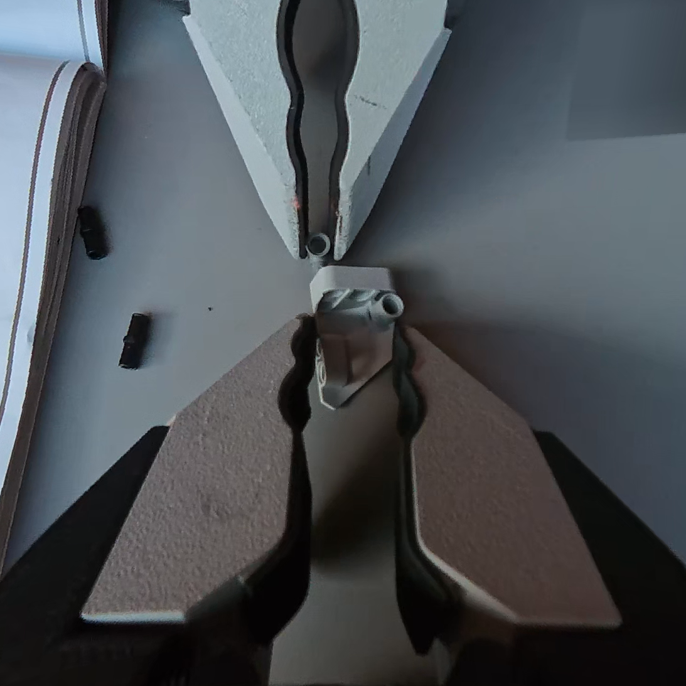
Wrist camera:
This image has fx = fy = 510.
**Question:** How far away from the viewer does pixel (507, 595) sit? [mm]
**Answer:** 63 mm

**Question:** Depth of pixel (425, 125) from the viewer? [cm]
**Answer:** 18.0 cm

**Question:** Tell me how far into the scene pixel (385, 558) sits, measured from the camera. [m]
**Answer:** 0.135 m

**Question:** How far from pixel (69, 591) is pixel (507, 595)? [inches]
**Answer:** 2.3 in

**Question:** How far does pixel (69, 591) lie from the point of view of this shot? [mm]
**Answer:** 65 mm

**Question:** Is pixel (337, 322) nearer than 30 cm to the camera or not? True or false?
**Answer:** True

